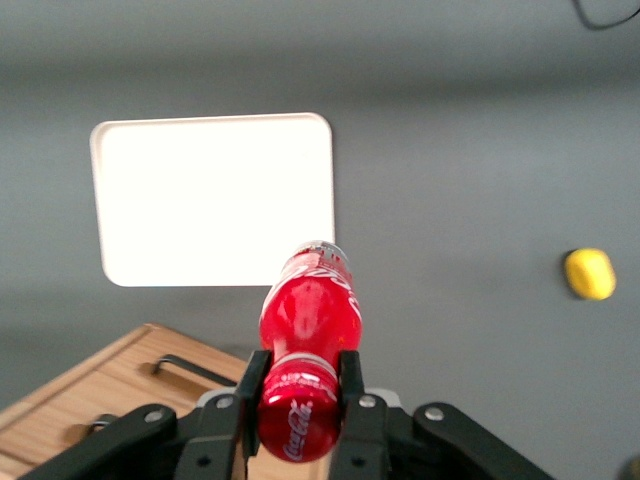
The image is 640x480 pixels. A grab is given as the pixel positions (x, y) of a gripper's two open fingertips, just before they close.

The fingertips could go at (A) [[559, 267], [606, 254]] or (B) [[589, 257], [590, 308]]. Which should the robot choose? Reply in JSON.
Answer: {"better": "A", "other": "finger_hits_object"}

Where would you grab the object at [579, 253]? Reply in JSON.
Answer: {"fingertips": [[585, 243], [585, 300]]}

